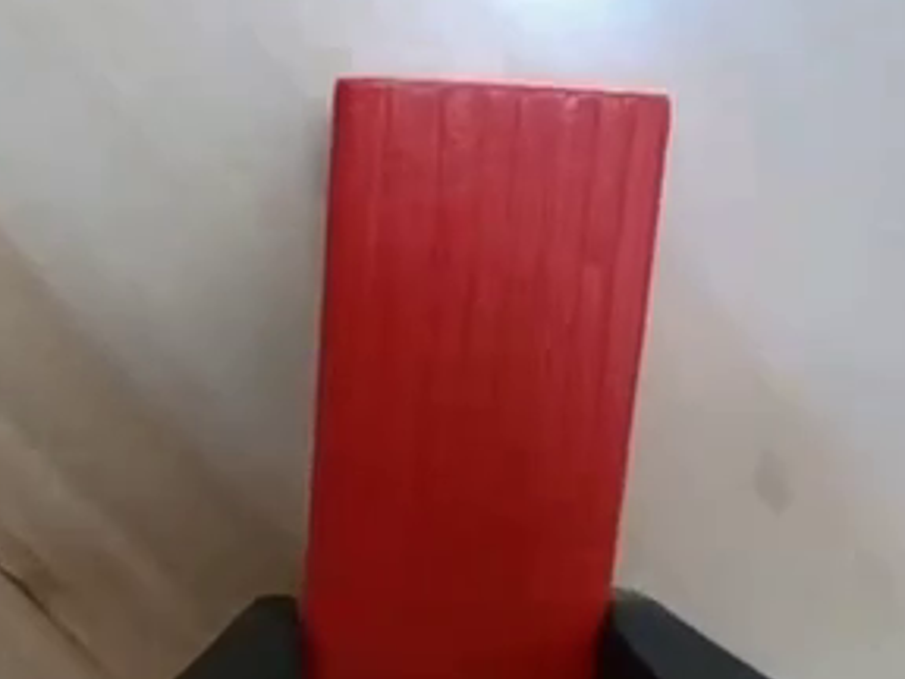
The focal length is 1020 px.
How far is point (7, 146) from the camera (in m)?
0.095
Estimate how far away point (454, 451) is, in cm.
8.5
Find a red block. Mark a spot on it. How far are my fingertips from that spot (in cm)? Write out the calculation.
Where the fingertips would meet: at (415, 643), depth ≈ 10.9 cm
Red block: at (494, 177), depth ≈ 8.0 cm
Ahead = object depth − fingertip depth = 8.0 − 10.9 = -2.9 cm
Right of the fingertips ≈ 0.4 cm
Down from the fingertips ≈ -4.2 cm
Distance = √(ahead² + right² + down²) = √((-2.9)² + 0.4² + (-4.2)²) = 5.1 cm
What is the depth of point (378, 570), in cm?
8.8
